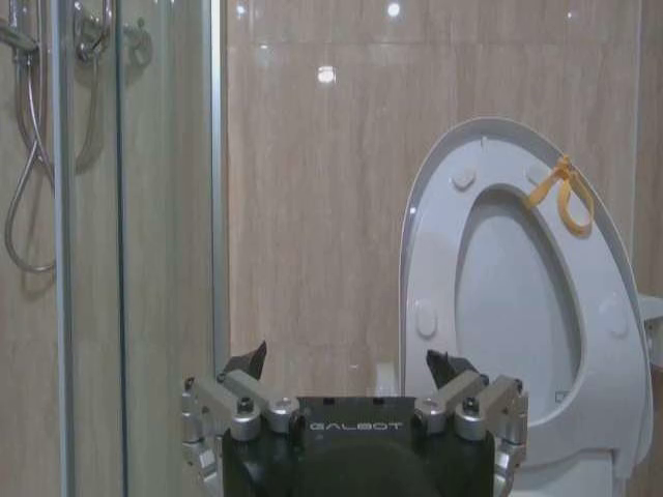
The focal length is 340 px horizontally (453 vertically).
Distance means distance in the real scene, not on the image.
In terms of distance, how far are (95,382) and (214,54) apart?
2.043 ft

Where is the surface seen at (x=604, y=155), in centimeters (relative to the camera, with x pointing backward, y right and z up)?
(-83.9, 68.0, 19.1)

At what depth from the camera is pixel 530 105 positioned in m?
0.840

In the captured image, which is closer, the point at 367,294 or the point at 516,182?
the point at 516,182

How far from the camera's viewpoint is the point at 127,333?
0.505 m

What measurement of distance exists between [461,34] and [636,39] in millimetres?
430

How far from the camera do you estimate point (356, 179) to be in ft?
2.815

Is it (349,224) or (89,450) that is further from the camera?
(349,224)

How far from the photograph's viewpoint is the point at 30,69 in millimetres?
848

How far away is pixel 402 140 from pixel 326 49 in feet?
0.849

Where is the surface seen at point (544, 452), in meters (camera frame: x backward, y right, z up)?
(-0.523, 0.328, -0.231)

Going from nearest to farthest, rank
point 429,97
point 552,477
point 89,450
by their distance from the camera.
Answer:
1. point 89,450
2. point 552,477
3. point 429,97

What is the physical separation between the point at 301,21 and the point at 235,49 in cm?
17.8

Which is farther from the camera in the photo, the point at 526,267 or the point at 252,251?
the point at 252,251

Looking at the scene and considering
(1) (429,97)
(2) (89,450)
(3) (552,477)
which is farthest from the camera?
(1) (429,97)

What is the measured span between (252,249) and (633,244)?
0.965 m

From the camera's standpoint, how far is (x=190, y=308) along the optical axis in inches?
29.61

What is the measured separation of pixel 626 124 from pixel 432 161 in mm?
613

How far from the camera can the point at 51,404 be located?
87.7 cm

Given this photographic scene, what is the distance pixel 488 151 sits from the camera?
0.602 meters

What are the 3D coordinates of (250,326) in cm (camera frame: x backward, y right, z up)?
(-86.5, -21.9, -13.6)

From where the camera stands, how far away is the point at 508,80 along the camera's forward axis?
2.751ft

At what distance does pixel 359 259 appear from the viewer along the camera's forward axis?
0.862 metres
